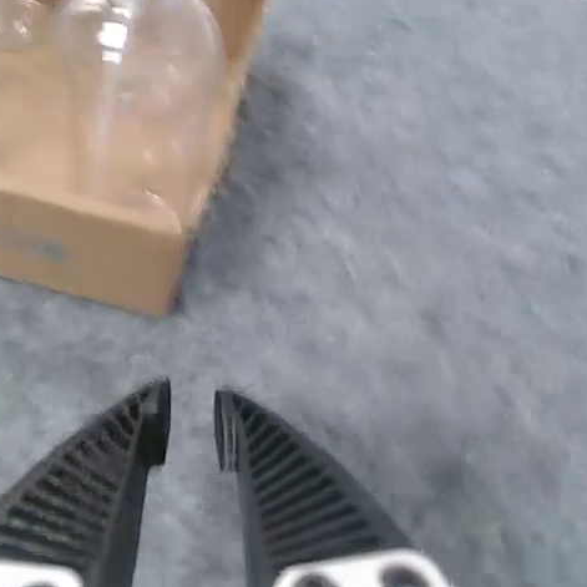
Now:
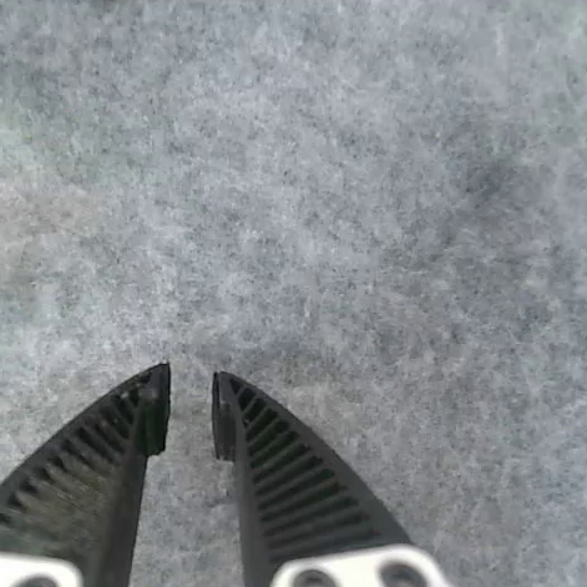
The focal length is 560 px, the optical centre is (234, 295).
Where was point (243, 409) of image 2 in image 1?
on the gripper
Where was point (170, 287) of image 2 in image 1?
[188, 558]
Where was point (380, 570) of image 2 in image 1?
on the gripper
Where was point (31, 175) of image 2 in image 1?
hidden
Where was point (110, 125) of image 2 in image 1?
hidden
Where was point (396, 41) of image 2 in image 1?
[380, 360]
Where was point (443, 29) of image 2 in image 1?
[414, 353]
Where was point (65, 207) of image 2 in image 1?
hidden
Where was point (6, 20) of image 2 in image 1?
[84, 321]
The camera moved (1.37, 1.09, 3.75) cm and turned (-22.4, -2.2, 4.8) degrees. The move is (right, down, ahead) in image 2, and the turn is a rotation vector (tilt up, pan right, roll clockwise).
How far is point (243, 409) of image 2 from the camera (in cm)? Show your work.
Match in image 1: it moves with the camera, so can't triangulate
Depth by eye ≈ 12.3 cm
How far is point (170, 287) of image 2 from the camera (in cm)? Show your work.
Match in image 1: (188, 558)
Lens distortion: small
With the camera's turn undone = (188, 558) rotated by (22.4, 2.2, -4.8) degrees = (224, 324)
Disparity in x = 224 - 170 = 54 px
Pixels from centre = 224 - 234 = -10 px
Depth = (focal length · move right - pixels from centre · move ahead) / disparity = (560 · 1.37 - (-10) · 3.75) / 54 = (767.2 - (-37.5)) / 54 = 804.7 / 54 = 14.9 cm
